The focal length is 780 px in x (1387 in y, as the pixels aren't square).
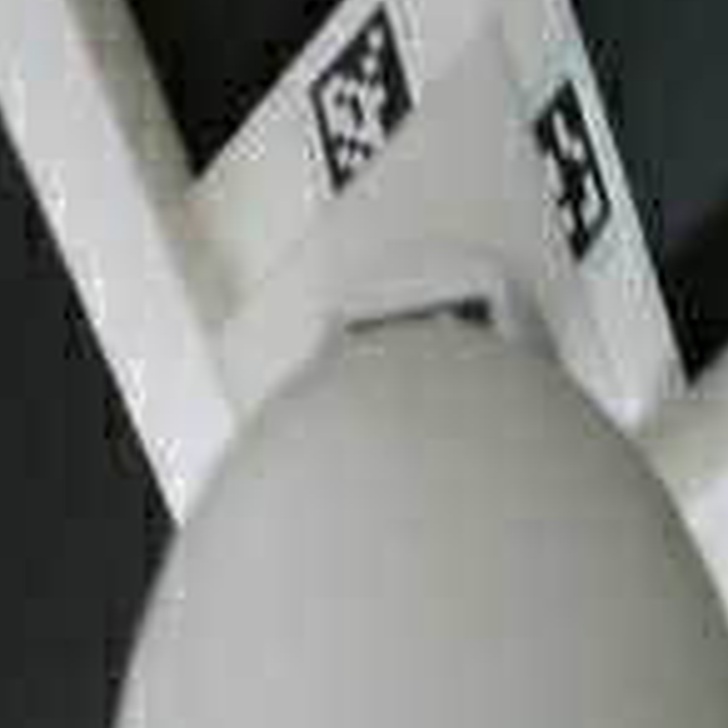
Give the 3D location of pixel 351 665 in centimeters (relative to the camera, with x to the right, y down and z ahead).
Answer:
(-0.1, 1.1, 5.2)

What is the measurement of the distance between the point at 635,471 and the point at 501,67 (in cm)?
6.6

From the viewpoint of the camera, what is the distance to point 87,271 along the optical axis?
0.551ft

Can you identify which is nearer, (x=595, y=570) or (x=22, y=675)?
(x=595, y=570)

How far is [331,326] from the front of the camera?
0.123 m

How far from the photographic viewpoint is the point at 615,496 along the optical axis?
0.061m

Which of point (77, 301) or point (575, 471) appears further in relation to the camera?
point (77, 301)

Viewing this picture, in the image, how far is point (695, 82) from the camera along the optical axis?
18.1 centimetres

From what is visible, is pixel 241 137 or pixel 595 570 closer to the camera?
pixel 595 570

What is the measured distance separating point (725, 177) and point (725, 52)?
0.016 meters

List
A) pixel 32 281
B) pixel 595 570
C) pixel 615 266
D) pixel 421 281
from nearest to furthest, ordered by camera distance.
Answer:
1. pixel 595 570
2. pixel 421 281
3. pixel 615 266
4. pixel 32 281

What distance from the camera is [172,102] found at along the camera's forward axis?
0.192 m

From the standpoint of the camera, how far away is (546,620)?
0.177 feet

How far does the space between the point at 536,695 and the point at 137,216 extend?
0.131m

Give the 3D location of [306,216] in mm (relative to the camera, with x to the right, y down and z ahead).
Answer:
(-13, -18, 172)

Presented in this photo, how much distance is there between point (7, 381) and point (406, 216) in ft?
0.427

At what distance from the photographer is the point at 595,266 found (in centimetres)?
17.1

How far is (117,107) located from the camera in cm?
16.5

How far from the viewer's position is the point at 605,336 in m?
0.172

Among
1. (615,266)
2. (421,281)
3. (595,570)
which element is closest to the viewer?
(595,570)

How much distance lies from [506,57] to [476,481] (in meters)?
0.074

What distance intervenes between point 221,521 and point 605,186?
0.131 m

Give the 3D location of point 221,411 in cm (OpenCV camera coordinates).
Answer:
(-3.1, 0.6, 17.0)
